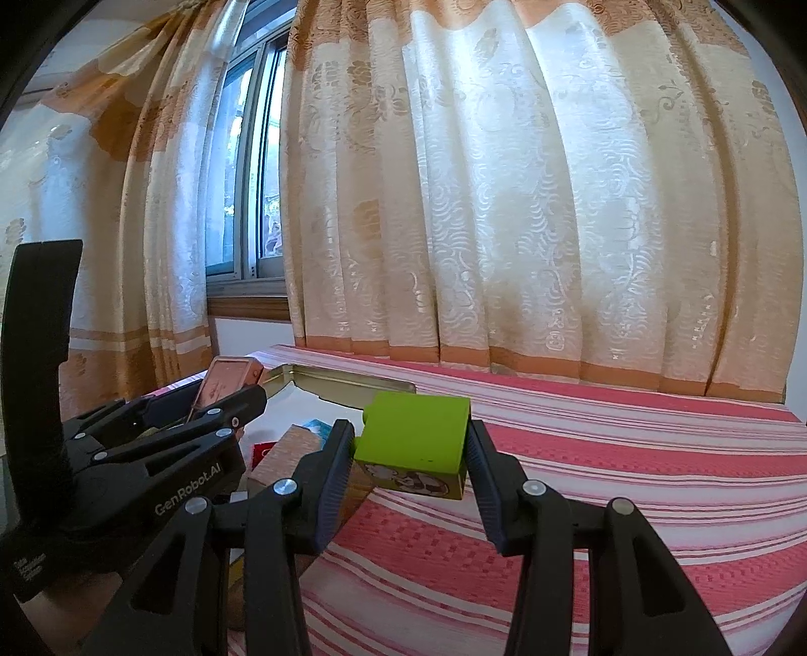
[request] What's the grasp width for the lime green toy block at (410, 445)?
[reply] ~37 mm.
